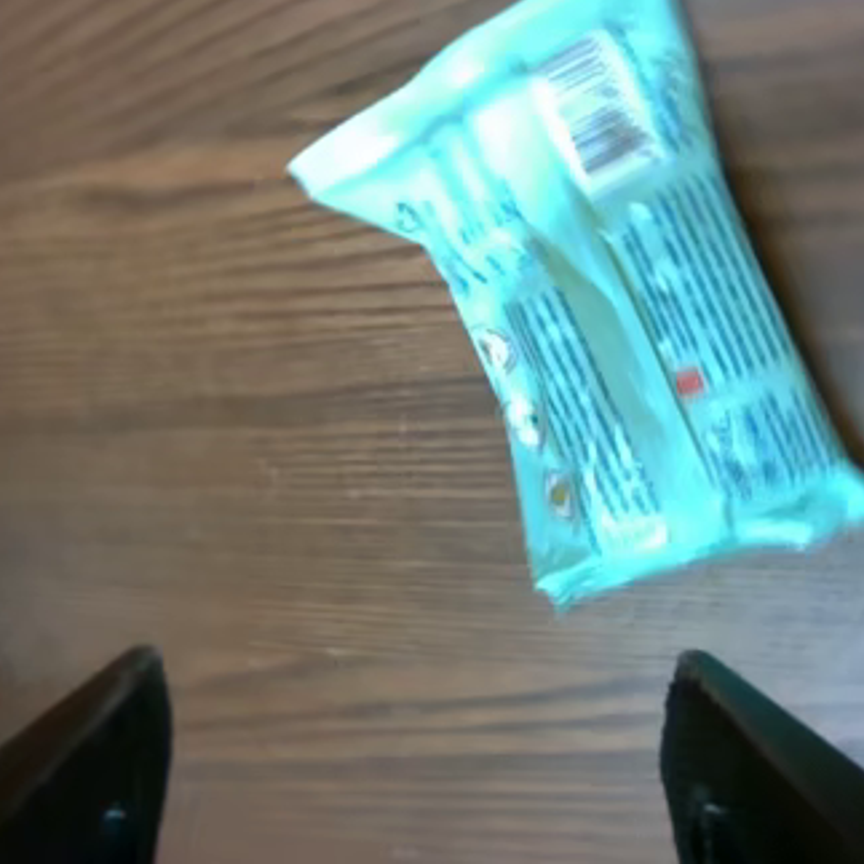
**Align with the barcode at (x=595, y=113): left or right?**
Right.

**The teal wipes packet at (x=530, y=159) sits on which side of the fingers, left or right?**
Right.

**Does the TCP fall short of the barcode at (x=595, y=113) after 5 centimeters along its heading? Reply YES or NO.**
YES.

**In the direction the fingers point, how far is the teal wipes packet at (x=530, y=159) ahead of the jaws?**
Approximately 107 millimeters.

